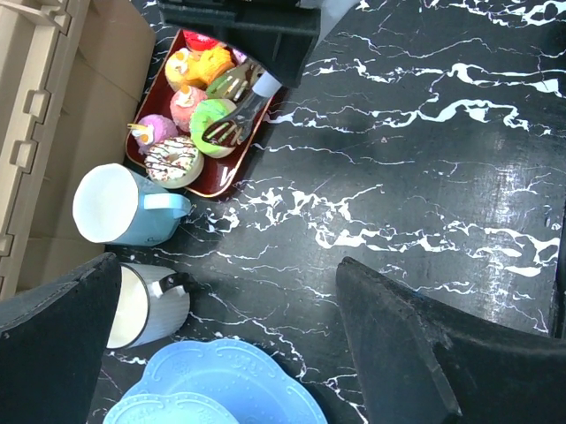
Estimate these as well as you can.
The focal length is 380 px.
If the light-blue mug at (128,212) is struck on the side facing toward the green donut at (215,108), which way does it get knocked from the camera's view, right or left? -> Left.
Would shifting the light-blue mug at (128,212) to the right, in the camera's view, reduce its clearance from the green donut? -> Yes.
With the camera's rightward direction counted as positive, is the sideways correction the gripper needs to line up with the white mug at (155,296) positive or negative? -> Negative.
Which side of the photo, top or bottom, should a crop start from so that the green donut disappears before the light-blue mug at (128,212)? -> Top.
